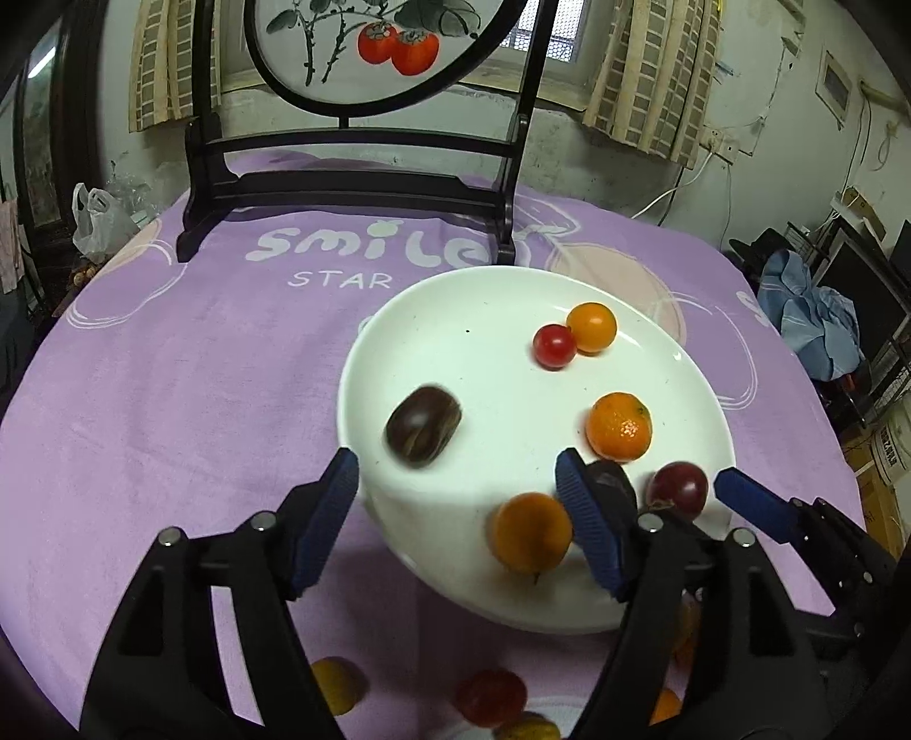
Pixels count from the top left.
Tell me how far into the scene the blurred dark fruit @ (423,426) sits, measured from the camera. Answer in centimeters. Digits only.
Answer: 15.7
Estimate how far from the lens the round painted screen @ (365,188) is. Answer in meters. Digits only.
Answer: 0.324
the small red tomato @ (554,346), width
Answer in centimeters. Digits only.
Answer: 3.1
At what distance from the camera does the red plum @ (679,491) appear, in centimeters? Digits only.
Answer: 14.9
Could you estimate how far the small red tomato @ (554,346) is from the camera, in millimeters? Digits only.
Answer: 227
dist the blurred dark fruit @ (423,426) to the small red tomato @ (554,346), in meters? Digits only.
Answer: 0.114
